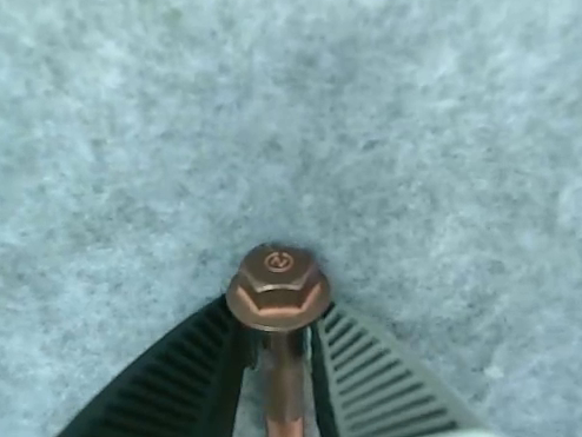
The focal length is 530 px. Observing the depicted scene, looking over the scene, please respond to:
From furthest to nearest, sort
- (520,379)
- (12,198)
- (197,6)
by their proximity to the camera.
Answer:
(520,379)
(12,198)
(197,6)

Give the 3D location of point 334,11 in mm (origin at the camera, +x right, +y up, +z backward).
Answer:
(8, 39, -101)

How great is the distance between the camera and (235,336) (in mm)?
111

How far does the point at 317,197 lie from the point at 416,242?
0.03 meters

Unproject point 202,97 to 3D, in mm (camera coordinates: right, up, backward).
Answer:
(-18, 25, -109)

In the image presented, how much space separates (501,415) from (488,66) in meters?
0.10

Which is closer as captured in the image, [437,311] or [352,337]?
[352,337]

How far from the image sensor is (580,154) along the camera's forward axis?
0.11 meters

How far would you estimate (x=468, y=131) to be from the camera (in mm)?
110

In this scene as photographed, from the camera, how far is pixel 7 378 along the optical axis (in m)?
0.15

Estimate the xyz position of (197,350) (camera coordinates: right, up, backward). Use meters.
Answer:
(-0.018, -0.026, -0.104)

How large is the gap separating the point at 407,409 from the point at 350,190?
4.9 centimetres

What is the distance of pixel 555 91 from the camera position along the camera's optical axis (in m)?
0.11

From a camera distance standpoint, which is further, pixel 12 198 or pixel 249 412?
pixel 249 412

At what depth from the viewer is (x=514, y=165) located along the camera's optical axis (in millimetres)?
113

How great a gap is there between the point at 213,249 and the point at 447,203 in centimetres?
5.5

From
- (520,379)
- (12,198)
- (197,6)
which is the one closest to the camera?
(197,6)

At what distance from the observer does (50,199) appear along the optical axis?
0.12 m

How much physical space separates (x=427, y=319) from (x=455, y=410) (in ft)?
0.16

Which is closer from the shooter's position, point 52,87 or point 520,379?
point 52,87

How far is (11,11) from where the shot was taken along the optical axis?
0.10 m

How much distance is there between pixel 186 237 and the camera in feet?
0.41

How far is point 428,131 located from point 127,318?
0.284 feet
